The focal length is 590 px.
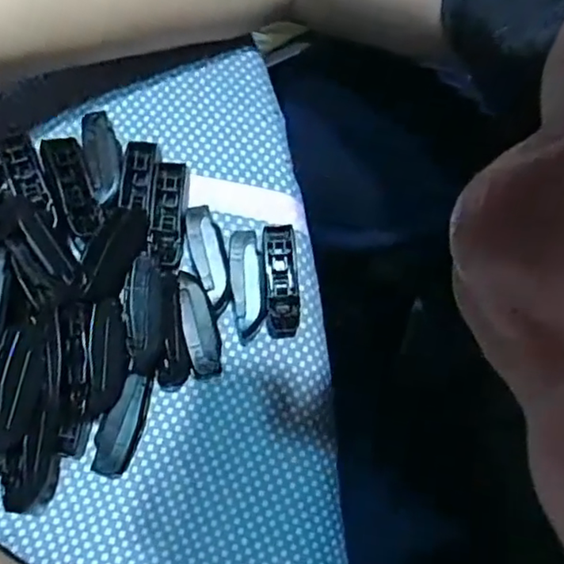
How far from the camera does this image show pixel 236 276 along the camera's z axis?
11.83 inches

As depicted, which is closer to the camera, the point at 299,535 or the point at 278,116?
the point at 299,535

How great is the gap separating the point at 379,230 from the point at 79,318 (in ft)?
0.829

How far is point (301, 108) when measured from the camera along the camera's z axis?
1.358 ft

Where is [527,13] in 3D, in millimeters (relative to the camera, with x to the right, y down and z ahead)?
(103, -113, 246)

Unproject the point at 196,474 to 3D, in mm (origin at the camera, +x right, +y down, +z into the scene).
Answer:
(-43, 96, 295)

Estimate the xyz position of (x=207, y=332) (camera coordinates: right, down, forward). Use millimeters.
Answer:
(-38, 25, 297)

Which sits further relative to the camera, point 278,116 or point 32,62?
point 278,116

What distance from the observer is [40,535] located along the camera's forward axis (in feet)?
0.951

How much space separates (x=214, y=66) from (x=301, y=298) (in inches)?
5.75

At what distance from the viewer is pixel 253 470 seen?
295 mm

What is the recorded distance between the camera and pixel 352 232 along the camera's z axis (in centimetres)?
46.6

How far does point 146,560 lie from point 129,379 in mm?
89

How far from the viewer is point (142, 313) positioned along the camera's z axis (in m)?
0.284

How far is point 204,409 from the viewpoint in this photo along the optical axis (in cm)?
30.3

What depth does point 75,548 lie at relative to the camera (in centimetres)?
28.7

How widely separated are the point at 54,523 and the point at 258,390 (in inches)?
4.73

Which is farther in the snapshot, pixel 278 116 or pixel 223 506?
pixel 278 116

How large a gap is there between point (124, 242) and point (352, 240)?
8.79 inches

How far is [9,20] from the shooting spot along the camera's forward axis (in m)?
0.265

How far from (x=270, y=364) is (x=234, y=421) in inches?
1.35
